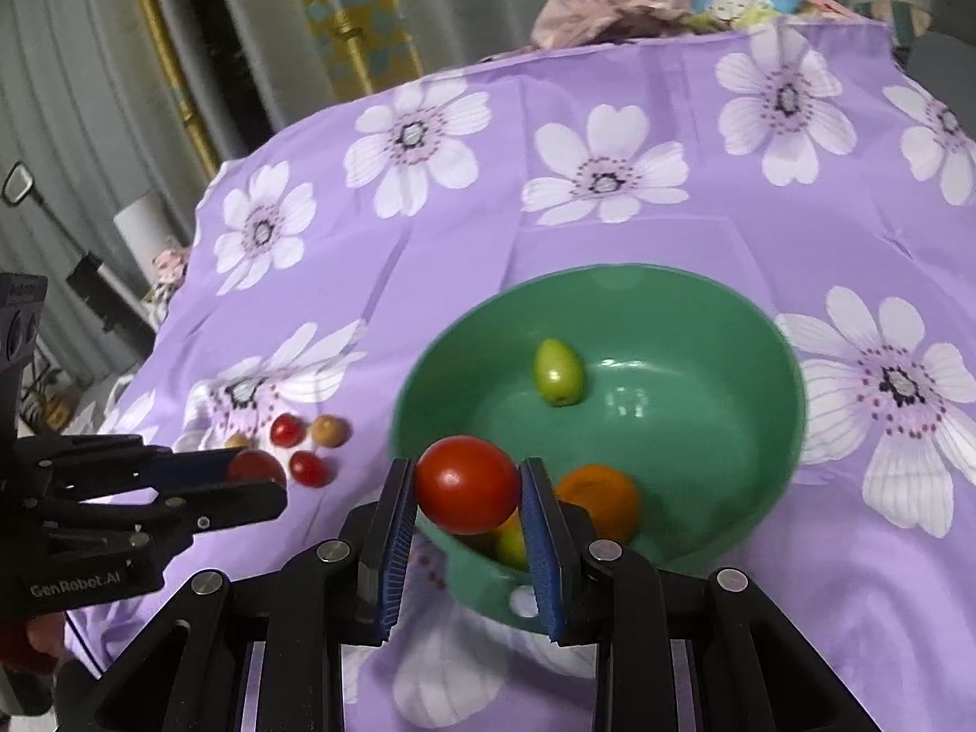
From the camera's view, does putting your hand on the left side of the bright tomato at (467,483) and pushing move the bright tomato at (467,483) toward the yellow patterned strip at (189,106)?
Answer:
no
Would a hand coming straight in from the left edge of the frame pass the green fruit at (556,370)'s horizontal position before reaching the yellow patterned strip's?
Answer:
no
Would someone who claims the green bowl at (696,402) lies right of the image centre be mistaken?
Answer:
no
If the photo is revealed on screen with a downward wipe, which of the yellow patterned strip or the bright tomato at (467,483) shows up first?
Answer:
the yellow patterned strip
